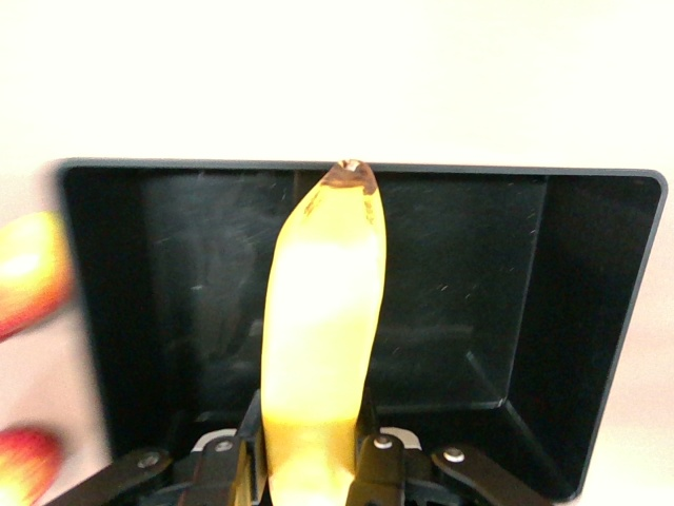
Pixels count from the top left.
(1) Compute the depth of the spot at [509, 25] in camera coordinates. Measure in centimeters.
Solution: Around 27.9 cm
(2) At which pixel can you see the banana, and how far away, in centimeters?
Solution: [321, 348], 12.3 cm
(3) Need depth of the spot at [191, 79] from the camera. Measure in centimeters.
Solution: Around 27.2 cm
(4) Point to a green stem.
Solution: Not in frame
